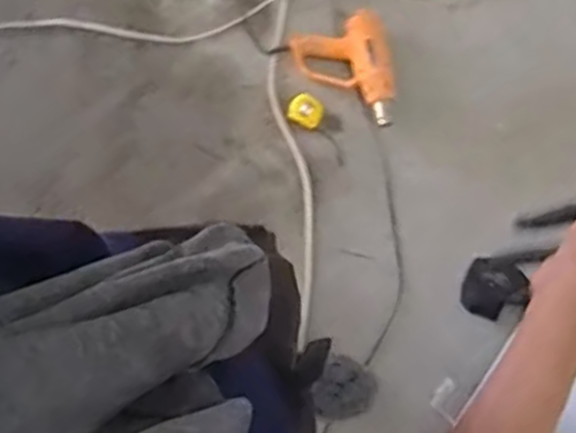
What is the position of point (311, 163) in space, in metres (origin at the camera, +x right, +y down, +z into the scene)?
(0.052, -0.115, 1.608)

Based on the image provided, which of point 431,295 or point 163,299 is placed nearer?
point 163,299

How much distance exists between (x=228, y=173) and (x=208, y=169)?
0.045 metres

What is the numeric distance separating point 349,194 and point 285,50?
0.343m

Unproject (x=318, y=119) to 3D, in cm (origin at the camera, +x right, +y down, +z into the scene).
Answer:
(6.6, -20.8, 160.4)

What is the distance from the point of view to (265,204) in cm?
160.0

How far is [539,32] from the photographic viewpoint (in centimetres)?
156.7

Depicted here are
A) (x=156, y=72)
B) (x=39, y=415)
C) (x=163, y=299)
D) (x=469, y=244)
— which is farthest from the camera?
(x=156, y=72)

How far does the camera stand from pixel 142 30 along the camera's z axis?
5.505 ft

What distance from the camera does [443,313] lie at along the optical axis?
150.2 centimetres

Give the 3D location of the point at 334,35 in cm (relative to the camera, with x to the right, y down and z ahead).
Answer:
(10.2, -39.1, 161.0)

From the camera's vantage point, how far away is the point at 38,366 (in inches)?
9.78

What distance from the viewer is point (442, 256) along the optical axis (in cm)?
152.9

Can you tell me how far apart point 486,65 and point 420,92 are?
0.152 meters

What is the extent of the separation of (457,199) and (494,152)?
0.121m

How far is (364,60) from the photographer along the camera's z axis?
1571 mm

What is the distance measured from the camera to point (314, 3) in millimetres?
1634

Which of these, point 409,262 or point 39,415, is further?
point 409,262

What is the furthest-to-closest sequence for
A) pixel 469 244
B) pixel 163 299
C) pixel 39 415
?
pixel 469 244, pixel 163 299, pixel 39 415

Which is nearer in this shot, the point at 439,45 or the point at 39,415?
the point at 39,415

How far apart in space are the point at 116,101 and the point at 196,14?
0.259 meters

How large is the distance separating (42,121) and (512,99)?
1009 mm

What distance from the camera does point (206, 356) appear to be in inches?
15.67
